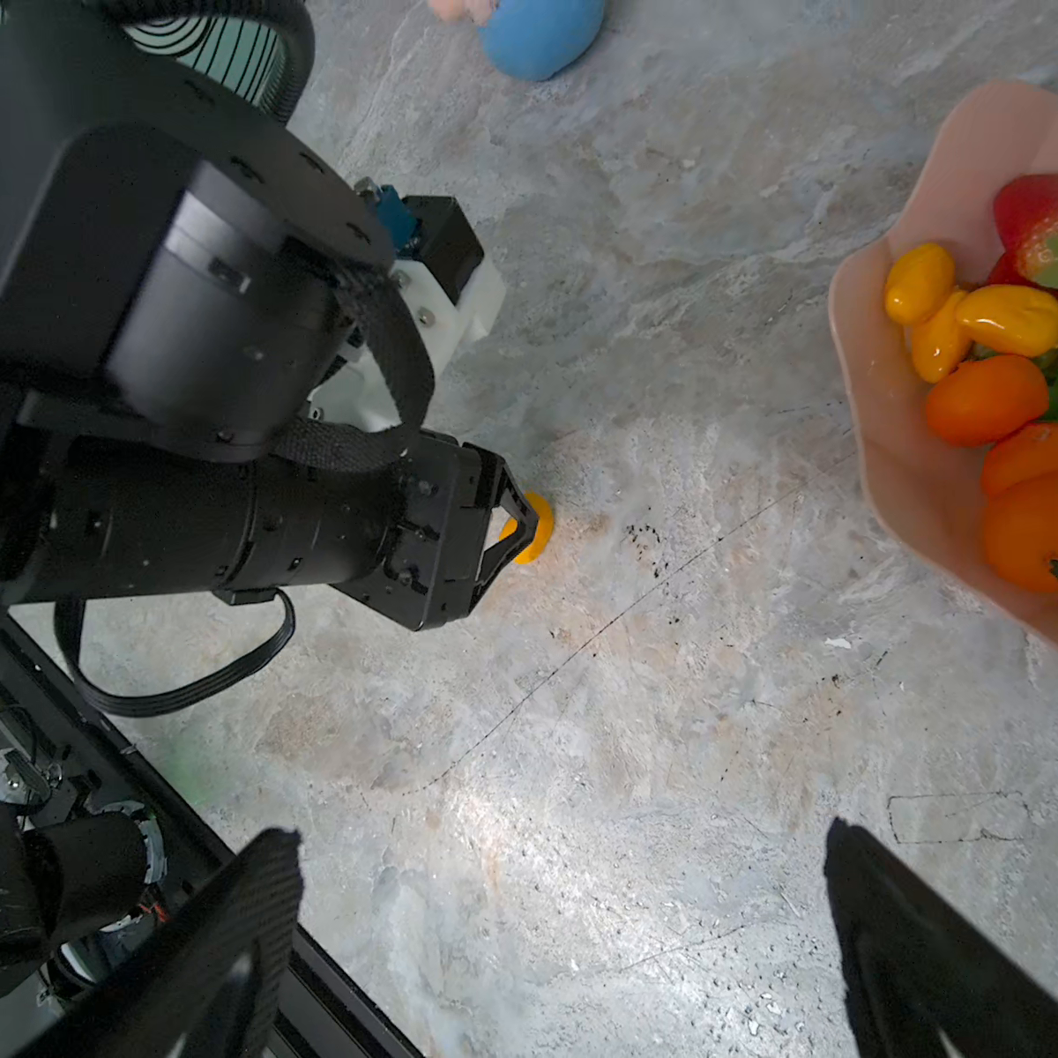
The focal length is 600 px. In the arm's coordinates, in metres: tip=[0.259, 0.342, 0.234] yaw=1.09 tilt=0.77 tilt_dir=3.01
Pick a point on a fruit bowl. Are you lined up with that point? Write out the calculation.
Fruit bowl: at (877, 477)
Going straight down, the gripper lands at: (690, 733)
Gap right in the image: about 0.086 m
Gap up in the image: about 0.100 m
Image right, in the arm's axes = (cos(yaw), sin(yaw)) = (cos(1.09), sin(1.09)) = (0.462, 0.887)
Image up, in the arm's axes = (-sin(yaw), cos(yaw)) = (-0.887, 0.462)
Move = gap right * image right + gap up * image up = 0.086 * (0.462, 0.887) + 0.100 * (-0.887, 0.462) = (-0.049, 0.122) m
Goal = tip + move = (0.259, 0.342) + (-0.049, 0.122) = (0.210, 0.464) m
Length of the move = sqrt((-0.049)^2 + 0.122^2) = 0.131 m
Lined up (within 0.02 m)? 0.131 >= 0.02, so no
